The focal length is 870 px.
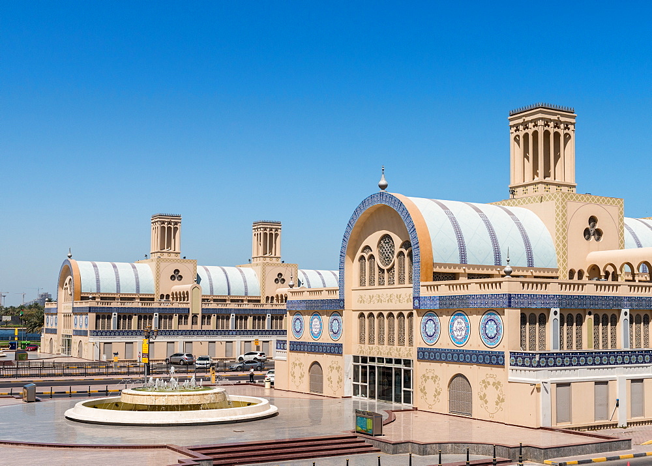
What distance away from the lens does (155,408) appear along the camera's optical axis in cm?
3831

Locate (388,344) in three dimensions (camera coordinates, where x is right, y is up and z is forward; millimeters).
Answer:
(3331, -5965, 46438)

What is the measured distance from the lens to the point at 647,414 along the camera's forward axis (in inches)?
1596

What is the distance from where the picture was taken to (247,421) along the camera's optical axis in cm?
3812

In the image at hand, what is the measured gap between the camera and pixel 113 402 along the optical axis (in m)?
41.2

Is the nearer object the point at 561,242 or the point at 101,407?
the point at 101,407

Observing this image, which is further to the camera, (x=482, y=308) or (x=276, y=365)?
(x=276, y=365)

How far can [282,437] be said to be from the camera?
33438mm

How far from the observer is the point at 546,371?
123ft

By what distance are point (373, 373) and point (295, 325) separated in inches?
340

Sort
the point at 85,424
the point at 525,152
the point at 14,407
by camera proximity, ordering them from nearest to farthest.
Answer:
the point at 85,424, the point at 14,407, the point at 525,152

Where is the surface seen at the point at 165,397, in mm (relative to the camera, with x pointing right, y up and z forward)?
(-7111, -7329, 38562)

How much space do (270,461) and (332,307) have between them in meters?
20.4

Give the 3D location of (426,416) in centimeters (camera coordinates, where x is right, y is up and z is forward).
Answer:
(473, -860, 4075)

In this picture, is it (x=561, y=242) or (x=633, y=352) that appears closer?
(x=633, y=352)

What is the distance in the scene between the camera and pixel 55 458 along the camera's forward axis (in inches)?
1154

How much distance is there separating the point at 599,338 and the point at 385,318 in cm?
1154

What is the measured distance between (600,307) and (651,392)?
15.7 feet

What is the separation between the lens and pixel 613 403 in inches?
1548

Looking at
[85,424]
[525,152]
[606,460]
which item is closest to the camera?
[606,460]

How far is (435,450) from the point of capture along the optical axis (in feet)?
105

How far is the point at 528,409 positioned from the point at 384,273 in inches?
516

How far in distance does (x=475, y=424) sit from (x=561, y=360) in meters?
4.69
